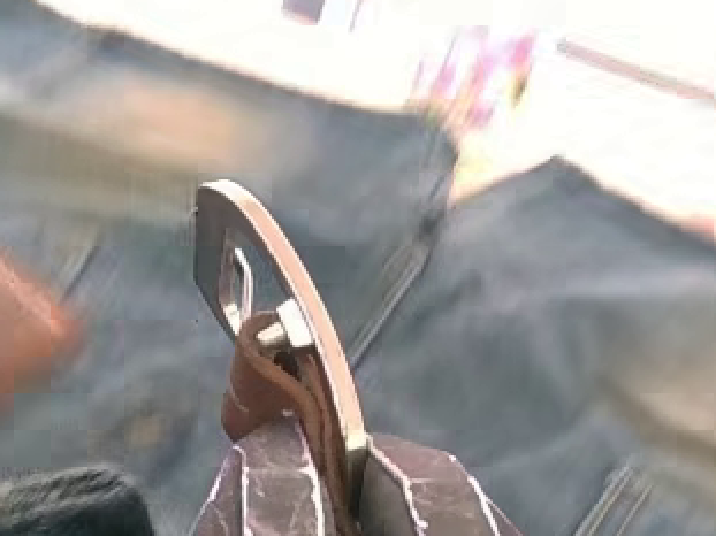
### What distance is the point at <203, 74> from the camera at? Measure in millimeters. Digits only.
460

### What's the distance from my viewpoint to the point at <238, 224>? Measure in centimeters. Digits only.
11.8

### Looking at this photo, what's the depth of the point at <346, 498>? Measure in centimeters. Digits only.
8.4

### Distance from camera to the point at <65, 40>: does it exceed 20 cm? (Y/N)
Y

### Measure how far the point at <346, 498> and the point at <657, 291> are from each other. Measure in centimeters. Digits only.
31.4

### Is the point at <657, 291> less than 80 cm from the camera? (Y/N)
Y

